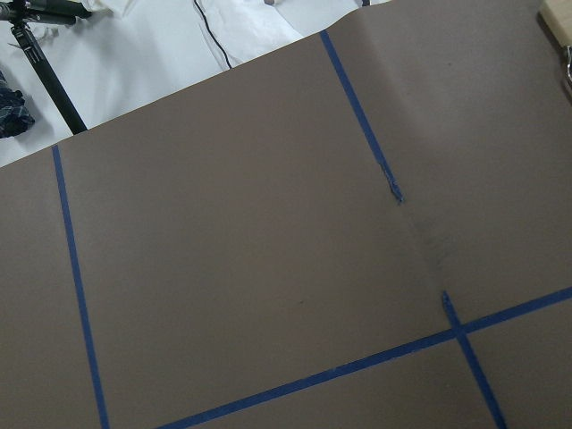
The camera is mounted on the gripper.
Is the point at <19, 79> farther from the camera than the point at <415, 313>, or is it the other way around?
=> point at <19, 79>
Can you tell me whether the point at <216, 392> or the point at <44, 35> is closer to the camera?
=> point at <216, 392>
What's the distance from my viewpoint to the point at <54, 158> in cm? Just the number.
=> 57.4
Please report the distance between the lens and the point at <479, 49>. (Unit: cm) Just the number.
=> 49.2
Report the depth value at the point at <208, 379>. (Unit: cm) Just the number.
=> 46.0
